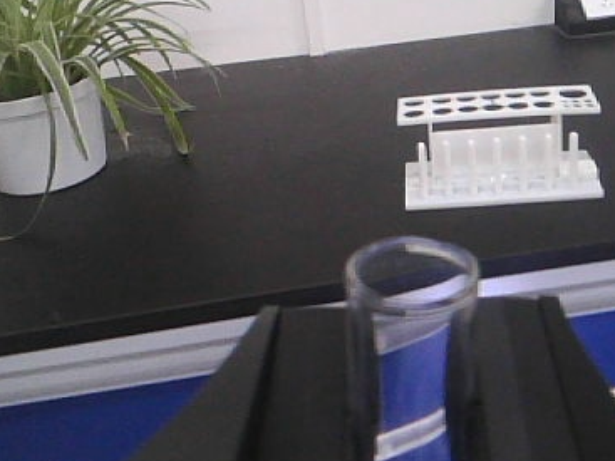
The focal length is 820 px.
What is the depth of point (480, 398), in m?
0.090
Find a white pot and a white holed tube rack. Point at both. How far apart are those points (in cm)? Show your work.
White pot: pixel (9, 131), depth ≈ 96.2 cm
White holed tube rack: pixel (485, 165), depth ≈ 92.5 cm
Difference in the image plane ≈ 54.9 cm
Depth difference = 96.2 − 92.5 = 3.7 cm
Distance = √(difference in the image plane² + depth difference²) = √(54.9² + 3.7²) = 55.0 cm
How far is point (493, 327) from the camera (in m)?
0.102
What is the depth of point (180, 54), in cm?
132.0
